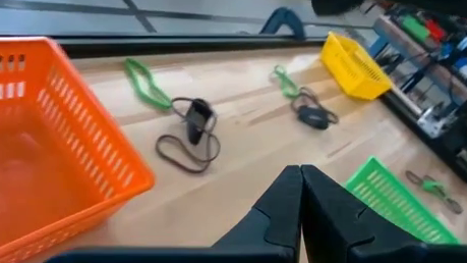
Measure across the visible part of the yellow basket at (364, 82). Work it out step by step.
Actual span ≈ 16.3 cm
Edges: (327, 39), (377, 97)
Span in pixels = √((377 - 327)² + (97 - 39)²) = 77 px
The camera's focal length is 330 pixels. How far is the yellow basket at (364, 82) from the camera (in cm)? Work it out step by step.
Depth = focal length × actual span / span in pixels = 330 × 16.3 / 77 = 69.9 cm
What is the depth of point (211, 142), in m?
0.36
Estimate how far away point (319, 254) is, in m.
0.08
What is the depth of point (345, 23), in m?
4.93
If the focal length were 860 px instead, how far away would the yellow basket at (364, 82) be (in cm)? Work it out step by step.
Depth = focal length × actual span / span in pixels = 860 × 16.3 / 77 = 182.1 cm
